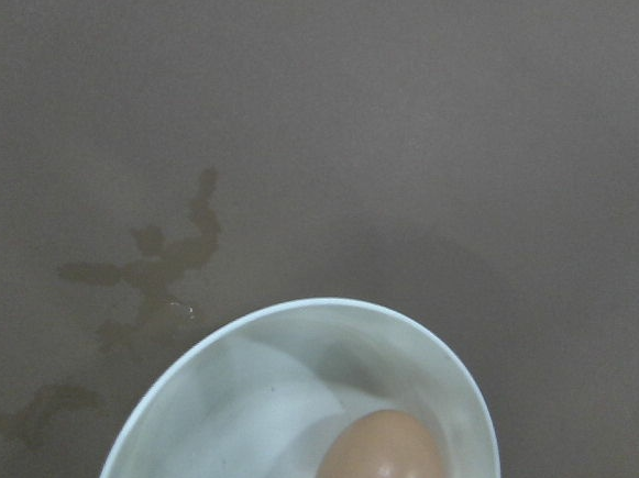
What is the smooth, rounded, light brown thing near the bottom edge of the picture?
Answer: It looks like a brown egg.
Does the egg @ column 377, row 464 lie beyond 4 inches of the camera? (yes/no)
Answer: yes
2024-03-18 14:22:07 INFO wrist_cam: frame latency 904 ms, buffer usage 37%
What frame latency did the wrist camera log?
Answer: 904 ms
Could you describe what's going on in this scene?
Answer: A white bowl holding a brown egg is partly visible at the bottom of the view, resting on a plain grey-brown surface. To the left of the bowl, there are some irregular wet-looking marks on the surface.
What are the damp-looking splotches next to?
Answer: The white bowl
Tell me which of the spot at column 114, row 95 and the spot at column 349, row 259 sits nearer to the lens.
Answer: Going with the spot at column 114, row 95.
